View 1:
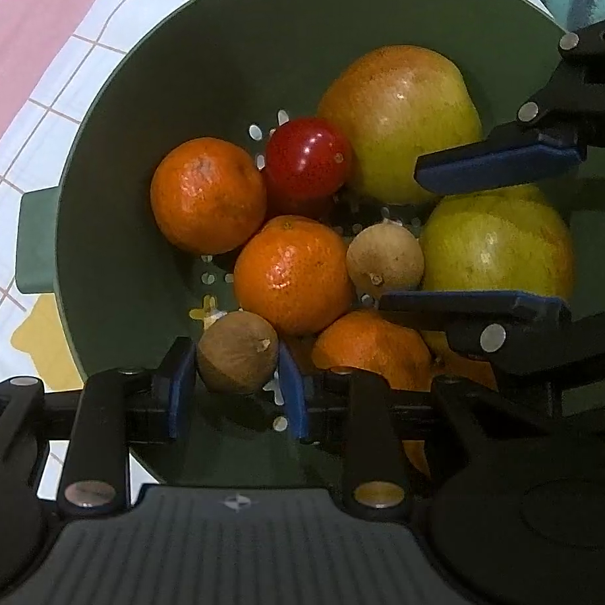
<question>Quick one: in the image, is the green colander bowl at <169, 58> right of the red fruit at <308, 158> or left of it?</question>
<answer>Left</answer>
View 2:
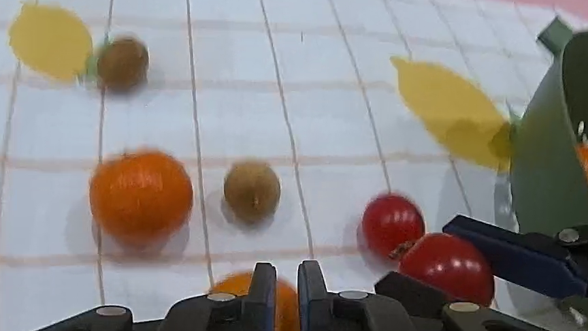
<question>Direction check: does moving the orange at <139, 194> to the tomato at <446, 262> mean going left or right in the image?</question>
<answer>Right</answer>
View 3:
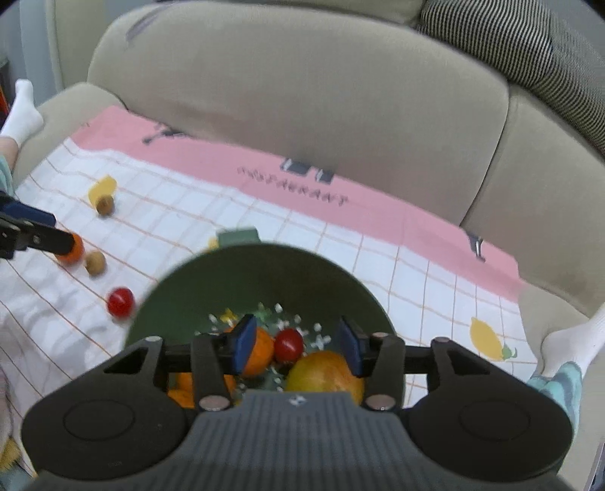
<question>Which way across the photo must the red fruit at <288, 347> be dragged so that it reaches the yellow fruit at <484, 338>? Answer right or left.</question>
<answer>Right</answer>
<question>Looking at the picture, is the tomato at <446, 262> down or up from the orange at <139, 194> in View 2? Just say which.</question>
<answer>Down</answer>
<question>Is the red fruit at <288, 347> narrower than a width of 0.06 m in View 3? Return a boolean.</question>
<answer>True</answer>
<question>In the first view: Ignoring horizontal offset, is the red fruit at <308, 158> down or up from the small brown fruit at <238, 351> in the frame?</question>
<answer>Up</answer>
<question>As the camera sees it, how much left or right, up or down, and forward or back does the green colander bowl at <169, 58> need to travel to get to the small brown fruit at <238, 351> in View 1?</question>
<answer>Right 0.02 m, then down 0.10 m, then back 0.02 m</answer>
